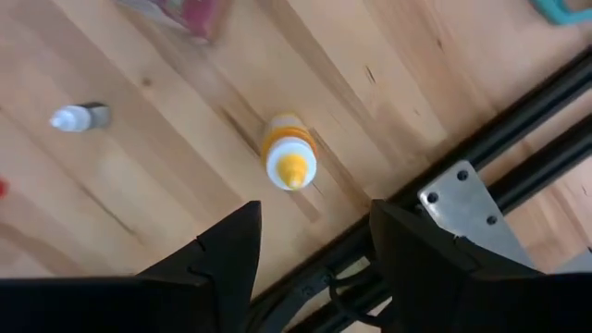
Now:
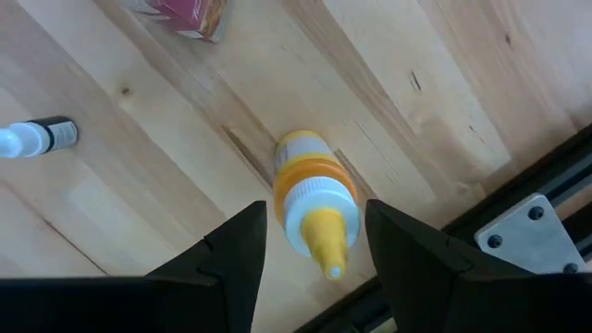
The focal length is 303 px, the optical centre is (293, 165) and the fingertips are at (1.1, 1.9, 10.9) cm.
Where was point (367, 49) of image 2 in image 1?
[333, 51]
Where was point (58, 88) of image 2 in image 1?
[95, 78]
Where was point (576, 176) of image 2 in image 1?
[493, 146]
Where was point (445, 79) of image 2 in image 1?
[393, 74]
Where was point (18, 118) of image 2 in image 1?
[62, 104]
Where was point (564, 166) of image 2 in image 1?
[484, 139]
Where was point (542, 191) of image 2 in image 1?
[467, 158]
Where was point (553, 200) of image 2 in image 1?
[476, 165]
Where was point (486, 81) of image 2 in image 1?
[425, 76]
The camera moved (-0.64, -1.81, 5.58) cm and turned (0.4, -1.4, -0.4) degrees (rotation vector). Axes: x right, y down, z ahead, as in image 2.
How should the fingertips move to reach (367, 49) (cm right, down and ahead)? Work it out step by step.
Match in image 1: (333, 51)
Lens distortion: small
With the camera's turn undone = (333, 51) rotated by (-0.4, 1.4, 0.4) degrees = (341, 53)
Disparity in x = 341 - 367 = -26 px
Pixels from centre = 341 - 293 = 48 px
Depth = (focal length × move right - pixels from centre × move ahead) / disparity = (303 × (-0.64) - 48 × 5.58) / (-26) = (-193.92 - 267.84) / (-26) = -461.76 / (-26) = 17.8 cm
Right of the camera = (x - centre x) × depth / focal length = (367 - 293) × 17.8 / 303 = 4.3 cm
Down from the camera = (y - centre y) × depth / focal length = (49 - 165) × 17.8 / 303 = -6.8 cm
Offset = (right, down, depth) - fingertips = (4.3, -6.8, 17.8) - (1.1, 1.9, 10.9) = (3.2, -8.7, 6.9) cm
Between the fingers? no
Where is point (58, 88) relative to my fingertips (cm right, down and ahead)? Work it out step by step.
Match in image 1: (95, 78)
Lens distortion: small
With the camera's turn undone = (95, 78) rotated by (-0.4, 1.4, 0.4) degrees = (106, 80)
Disparity in x = 106 - 58 = 48 px
Pixels from centre = 106 - 293 = -187 px
Depth = (focal length × move right - pixels from centre × move ahead) / disparity = (303 × (-0.64) - (-187) × 5.58) / 48 = (-193.92 - (-1043.46)) / 48 = 849.54 / 48 = 17.7 cm
Right of the camera ≈ -13.9 cm
Down from the camera ≈ -4.5 cm
Offset = (right, down, depth) - fingertips = (-13.9, -4.5, 17.7) - (1.1, 1.9, 10.9) = (-15.0, -6.4, 6.8) cm
Between the fingers? no
